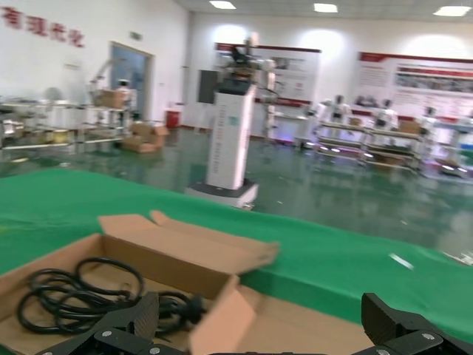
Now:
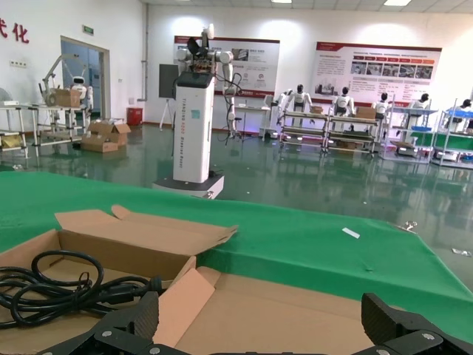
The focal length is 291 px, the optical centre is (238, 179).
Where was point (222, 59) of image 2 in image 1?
[263, 67]
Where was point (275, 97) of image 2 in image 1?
[312, 107]
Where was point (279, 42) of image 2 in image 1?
[321, 52]
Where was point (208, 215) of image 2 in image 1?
[246, 228]
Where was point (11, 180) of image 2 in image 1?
[57, 178]
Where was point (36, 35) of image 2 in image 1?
[90, 40]
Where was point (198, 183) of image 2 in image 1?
[231, 189]
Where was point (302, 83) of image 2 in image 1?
[342, 94]
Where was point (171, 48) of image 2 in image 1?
[212, 55]
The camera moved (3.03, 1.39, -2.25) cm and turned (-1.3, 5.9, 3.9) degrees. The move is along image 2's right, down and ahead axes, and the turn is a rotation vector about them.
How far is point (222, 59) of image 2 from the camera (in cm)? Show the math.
Match in image 1: (263, 67)
Lens distortion: small
Corrected for the turn = (263, 67) rotated by (1.3, -5.9, -3.9) degrees = (225, 59)
Shift in x = 225 − 222 = 3 px, too small to triangulate
Depth by eye ≈ 248.5 cm
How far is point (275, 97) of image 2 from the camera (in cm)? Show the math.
Match in image 1: (312, 107)
Lens distortion: small
Corrected for the turn = (312, 107) rotated by (1.3, -5.9, -3.9) degrees = (276, 98)
Shift in x = 276 − 275 = 1 px, too small to triangulate
Depth by eye ≈ 634.0 cm
